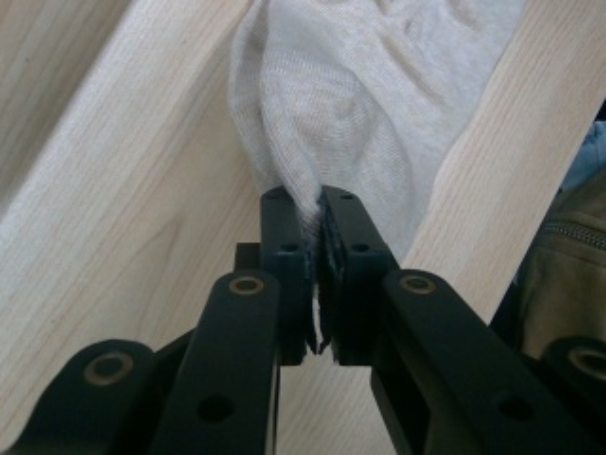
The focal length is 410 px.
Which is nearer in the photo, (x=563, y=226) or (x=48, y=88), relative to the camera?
(x=48, y=88)

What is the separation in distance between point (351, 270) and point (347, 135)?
0.221ft

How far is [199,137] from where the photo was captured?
0.142 meters

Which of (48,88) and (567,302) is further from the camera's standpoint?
(567,302)

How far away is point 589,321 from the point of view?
0.712ft

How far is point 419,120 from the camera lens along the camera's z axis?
6.28 inches

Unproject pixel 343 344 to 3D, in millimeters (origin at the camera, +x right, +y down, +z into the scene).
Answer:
(8, 24, 87)

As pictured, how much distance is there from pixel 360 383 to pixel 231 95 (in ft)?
0.375

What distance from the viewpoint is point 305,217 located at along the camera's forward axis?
10.6 centimetres

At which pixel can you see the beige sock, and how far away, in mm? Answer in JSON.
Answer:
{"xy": [349, 105], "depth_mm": 134}

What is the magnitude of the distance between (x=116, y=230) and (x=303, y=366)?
0.083 meters

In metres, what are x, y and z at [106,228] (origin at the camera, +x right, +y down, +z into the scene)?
(-0.067, 0.000, 0.136)

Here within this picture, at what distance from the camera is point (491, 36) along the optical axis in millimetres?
167

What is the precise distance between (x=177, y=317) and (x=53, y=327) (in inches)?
1.59

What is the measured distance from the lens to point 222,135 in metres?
0.144

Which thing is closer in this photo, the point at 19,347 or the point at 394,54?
the point at 19,347

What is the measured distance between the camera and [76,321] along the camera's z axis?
134 mm

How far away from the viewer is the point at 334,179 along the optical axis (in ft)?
0.449
